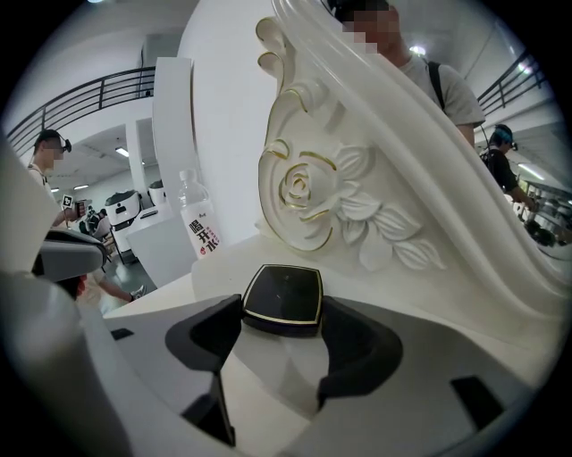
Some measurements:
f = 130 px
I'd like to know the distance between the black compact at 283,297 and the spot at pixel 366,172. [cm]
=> 11.7
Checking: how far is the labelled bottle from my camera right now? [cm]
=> 22.6
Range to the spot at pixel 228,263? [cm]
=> 18.3
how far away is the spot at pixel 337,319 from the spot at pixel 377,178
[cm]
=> 10.2
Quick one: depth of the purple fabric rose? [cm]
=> No purple fabric rose visible.
